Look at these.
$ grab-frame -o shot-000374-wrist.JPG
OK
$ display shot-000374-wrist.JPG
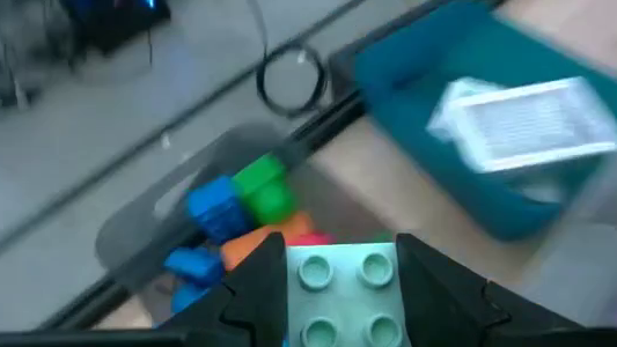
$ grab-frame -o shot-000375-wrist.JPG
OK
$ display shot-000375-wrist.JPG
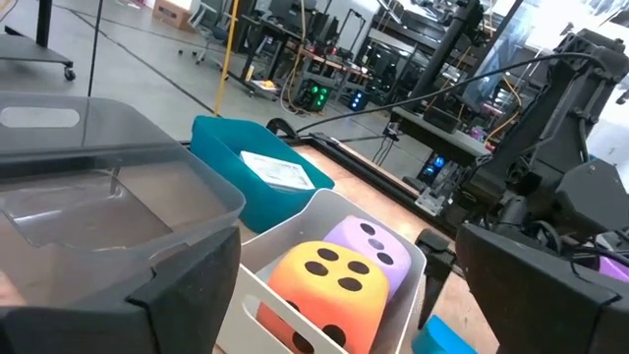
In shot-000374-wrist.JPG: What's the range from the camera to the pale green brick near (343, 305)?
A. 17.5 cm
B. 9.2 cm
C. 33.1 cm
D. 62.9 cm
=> B
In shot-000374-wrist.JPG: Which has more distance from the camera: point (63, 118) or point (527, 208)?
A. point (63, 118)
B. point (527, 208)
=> A
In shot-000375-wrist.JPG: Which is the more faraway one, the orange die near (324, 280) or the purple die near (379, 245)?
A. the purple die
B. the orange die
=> A
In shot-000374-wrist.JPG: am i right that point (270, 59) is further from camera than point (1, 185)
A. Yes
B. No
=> B
